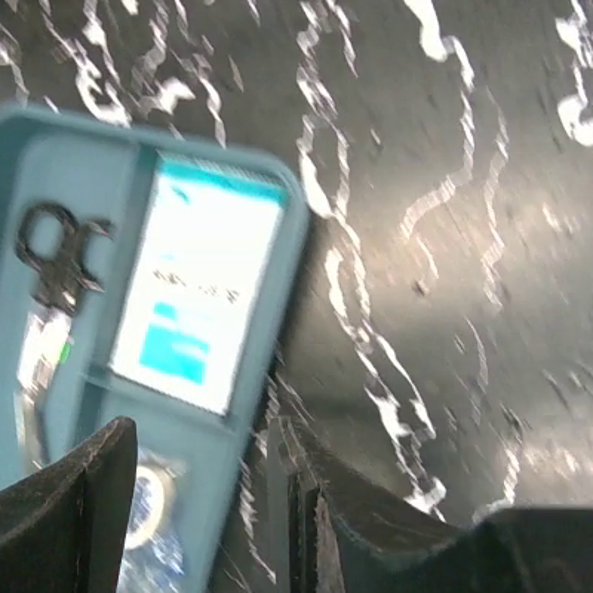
Operator: Work out how far the gripper fingertips are from the tape roll located at (153, 492). Report lengths in centimetres. Tell me briefly.
Robot: 12.3 centimetres in a straight line.
